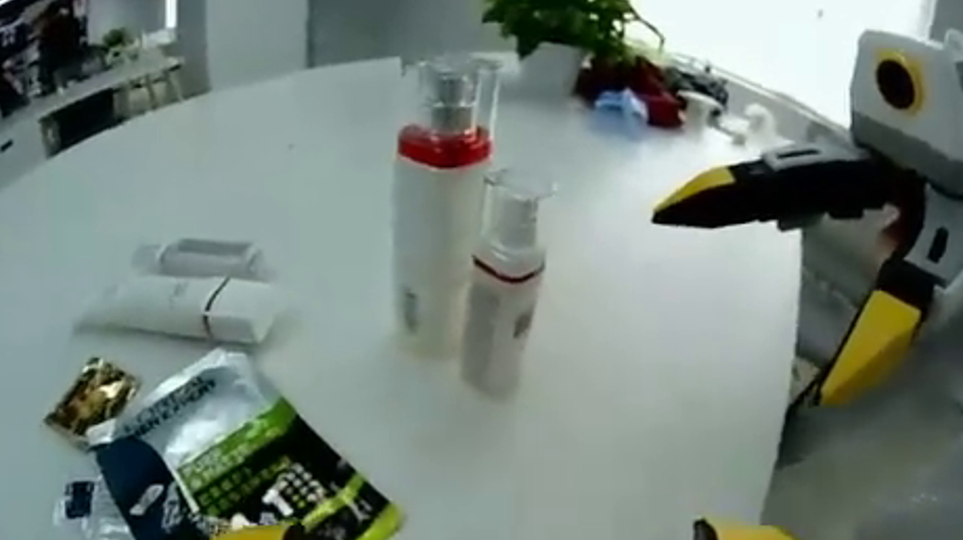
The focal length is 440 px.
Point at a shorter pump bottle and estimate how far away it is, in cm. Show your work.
Position in the image: (507, 262)
Endpoints: (472, 277), (540, 289)
Span in pixels = √((540 − 472)² + (289 − 277)²) = 69 px
True span ≈ 3.2 cm
Distance = focal length × true span / span in pixels = 440 × 3.2 / 69 = 20.4 cm
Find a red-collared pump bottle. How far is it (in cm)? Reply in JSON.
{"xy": [446, 145], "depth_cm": 18.4}
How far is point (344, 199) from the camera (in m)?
0.40
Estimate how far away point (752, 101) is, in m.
1.61
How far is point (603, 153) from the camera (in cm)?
60.9
